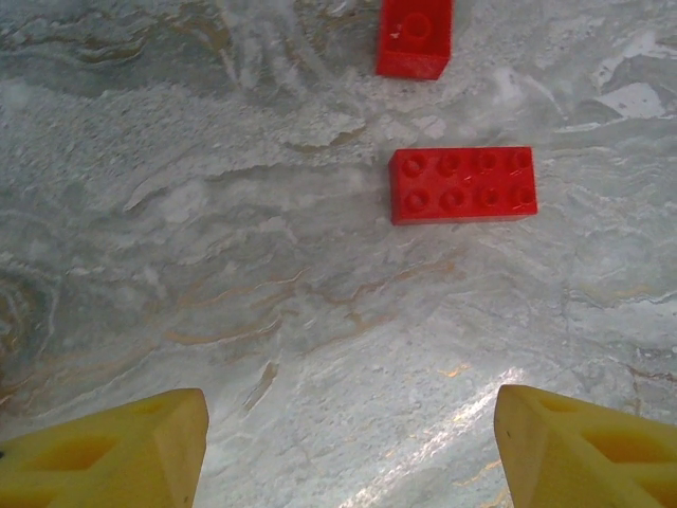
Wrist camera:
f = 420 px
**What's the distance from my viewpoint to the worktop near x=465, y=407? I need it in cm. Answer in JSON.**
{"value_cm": 19.5}

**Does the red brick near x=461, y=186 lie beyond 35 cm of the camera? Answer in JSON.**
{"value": false}

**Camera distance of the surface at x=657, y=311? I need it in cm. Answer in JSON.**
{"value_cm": 20.6}

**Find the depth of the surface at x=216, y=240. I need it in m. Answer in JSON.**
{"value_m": 0.193}

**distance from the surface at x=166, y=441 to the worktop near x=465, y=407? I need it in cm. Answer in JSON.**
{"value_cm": 15.5}

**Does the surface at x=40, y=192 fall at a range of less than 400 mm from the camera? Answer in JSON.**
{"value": true}

